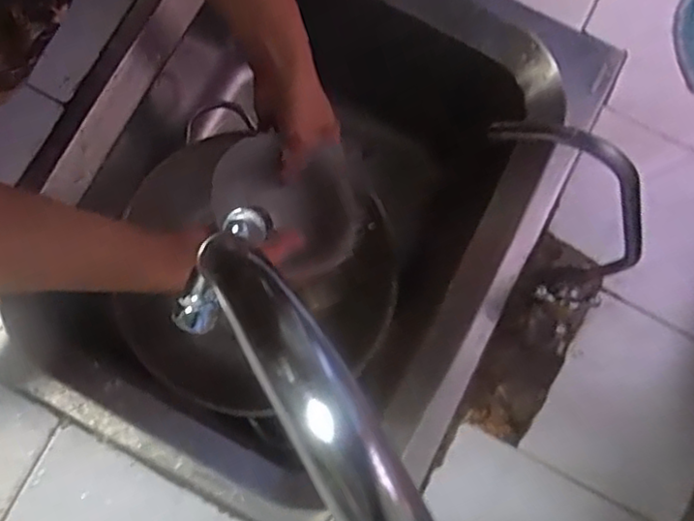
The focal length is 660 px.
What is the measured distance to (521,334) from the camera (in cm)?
56.0

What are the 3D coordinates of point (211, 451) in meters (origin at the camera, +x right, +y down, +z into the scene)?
(-0.108, 0.149, 0.500)

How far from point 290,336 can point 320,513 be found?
1.136 ft

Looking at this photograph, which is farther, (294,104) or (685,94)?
(685,94)

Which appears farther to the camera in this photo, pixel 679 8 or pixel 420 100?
pixel 420 100

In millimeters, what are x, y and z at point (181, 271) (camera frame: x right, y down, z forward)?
(-130, 9, 493)

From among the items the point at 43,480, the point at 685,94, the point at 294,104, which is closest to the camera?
the point at 43,480

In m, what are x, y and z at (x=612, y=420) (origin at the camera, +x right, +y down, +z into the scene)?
(0.203, 0.128, 0.569)

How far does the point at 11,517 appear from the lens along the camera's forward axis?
18.22 inches

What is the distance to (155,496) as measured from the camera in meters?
0.49

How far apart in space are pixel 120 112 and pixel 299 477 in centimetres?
34.4

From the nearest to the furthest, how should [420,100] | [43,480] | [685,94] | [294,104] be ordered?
[43,480], [294,104], [685,94], [420,100]

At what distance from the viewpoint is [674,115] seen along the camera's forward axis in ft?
2.04

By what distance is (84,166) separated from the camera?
532 millimetres

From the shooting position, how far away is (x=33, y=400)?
480mm

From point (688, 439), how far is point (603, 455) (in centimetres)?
6.5

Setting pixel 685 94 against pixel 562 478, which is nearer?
pixel 562 478

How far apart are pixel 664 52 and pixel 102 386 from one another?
0.56 m

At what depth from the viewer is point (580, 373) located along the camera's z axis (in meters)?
0.57

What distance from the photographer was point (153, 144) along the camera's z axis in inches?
27.33

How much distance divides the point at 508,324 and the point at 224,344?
0.31 metres

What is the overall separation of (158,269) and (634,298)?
38.7 centimetres

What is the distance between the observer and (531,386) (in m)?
0.56
